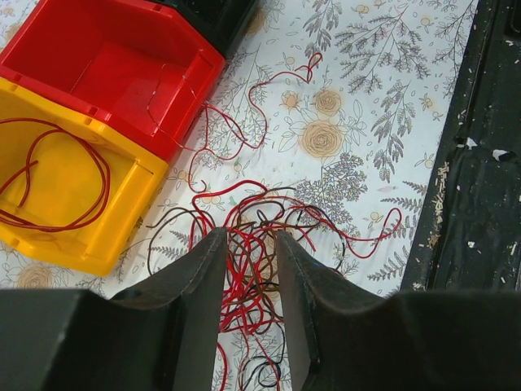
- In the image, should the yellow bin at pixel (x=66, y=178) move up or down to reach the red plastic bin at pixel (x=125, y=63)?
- up
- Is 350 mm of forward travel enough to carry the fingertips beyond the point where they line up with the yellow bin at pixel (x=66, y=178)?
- yes
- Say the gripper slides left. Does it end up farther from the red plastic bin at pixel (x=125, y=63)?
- no
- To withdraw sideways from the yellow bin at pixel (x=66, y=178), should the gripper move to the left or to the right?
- right
